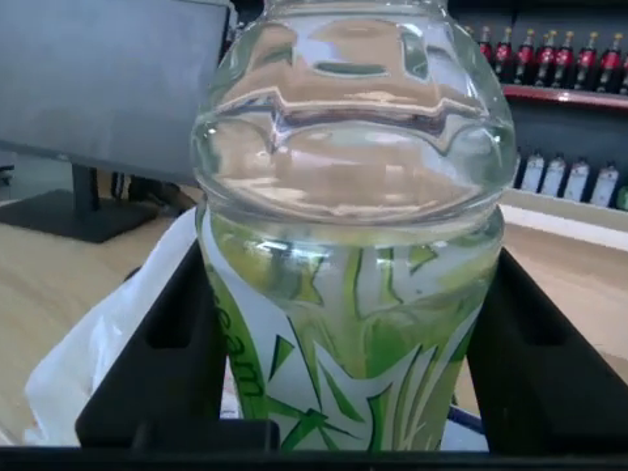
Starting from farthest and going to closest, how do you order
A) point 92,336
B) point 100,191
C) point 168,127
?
1. point 100,191
2. point 168,127
3. point 92,336

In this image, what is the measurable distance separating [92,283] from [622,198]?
1929 mm

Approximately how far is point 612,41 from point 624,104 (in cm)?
25.6

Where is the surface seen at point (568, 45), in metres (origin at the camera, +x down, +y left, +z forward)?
(-0.755, -1.009, 1.681)

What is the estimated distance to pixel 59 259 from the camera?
642 millimetres

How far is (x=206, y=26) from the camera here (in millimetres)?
659

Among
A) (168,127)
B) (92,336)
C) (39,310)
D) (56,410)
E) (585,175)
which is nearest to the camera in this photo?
(56,410)

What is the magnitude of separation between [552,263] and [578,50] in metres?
1.56

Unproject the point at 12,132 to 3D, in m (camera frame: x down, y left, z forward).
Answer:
(-0.184, 0.541, 0.755)

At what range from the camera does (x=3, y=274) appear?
0.58 meters

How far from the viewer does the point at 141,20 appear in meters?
0.68

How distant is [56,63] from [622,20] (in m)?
1.89

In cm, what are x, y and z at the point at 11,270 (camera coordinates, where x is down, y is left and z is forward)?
(4.9, 42.6, 59.3)

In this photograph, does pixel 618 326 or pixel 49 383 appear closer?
pixel 49 383

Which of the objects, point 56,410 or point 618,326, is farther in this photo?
point 618,326

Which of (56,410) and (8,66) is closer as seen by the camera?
(56,410)

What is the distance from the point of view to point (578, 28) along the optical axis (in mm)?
1660

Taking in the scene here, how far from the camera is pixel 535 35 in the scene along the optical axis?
1.74 meters

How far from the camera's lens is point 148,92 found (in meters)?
0.68

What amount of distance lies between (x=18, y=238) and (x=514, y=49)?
1889 millimetres

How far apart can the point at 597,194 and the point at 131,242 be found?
179.2 cm

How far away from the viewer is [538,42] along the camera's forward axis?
5.710 feet

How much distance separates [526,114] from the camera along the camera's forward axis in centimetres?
186.3
